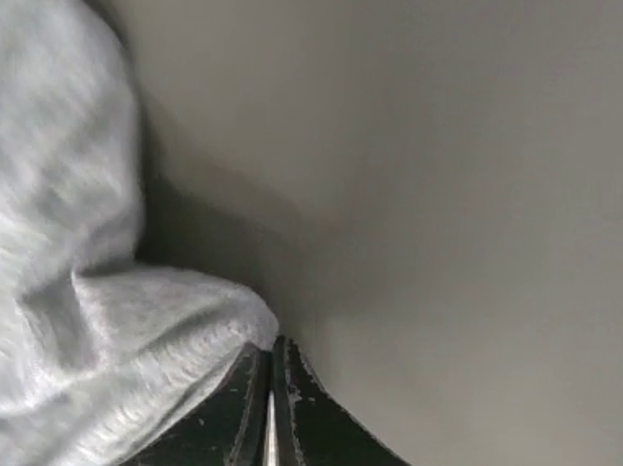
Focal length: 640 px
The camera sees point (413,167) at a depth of 0.136m.
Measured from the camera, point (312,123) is 0.137m away.
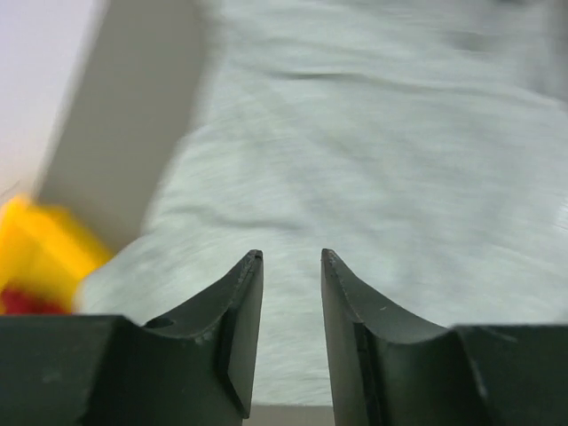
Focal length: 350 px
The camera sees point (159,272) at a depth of 0.423m.
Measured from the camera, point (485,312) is 0.283m away.
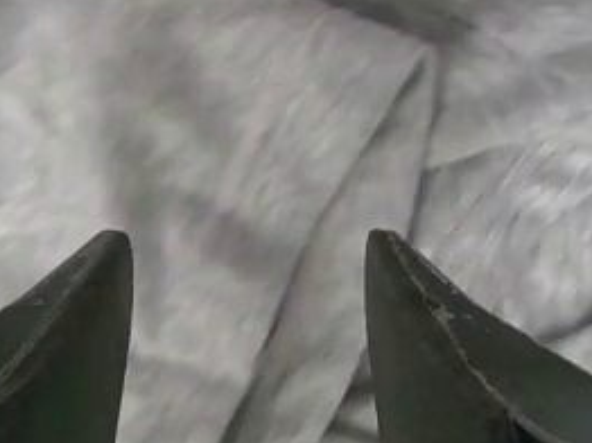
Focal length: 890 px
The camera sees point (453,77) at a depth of 0.218m.
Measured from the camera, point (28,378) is 0.086m away.
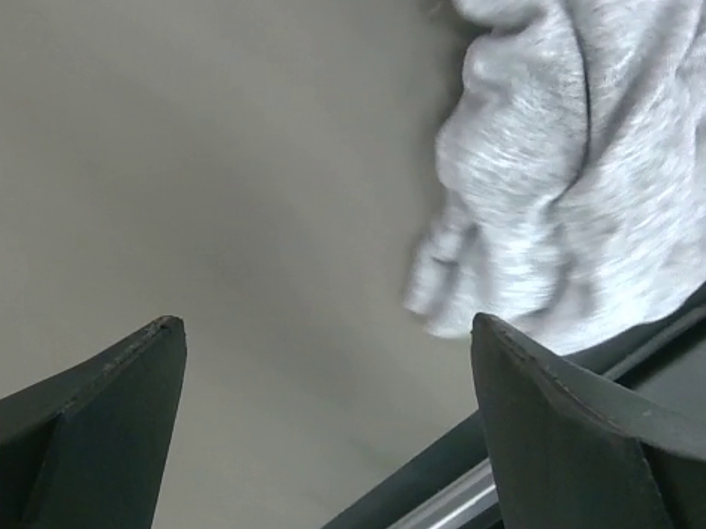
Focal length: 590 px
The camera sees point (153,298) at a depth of 0.271m.
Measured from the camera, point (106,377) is 0.100m away.
